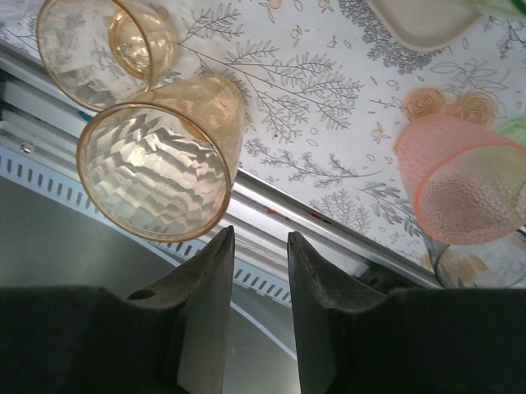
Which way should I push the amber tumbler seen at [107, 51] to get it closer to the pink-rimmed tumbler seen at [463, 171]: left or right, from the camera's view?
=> right
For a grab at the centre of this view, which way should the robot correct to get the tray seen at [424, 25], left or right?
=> right
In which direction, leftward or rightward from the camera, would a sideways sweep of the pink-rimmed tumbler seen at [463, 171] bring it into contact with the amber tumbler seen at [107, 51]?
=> leftward
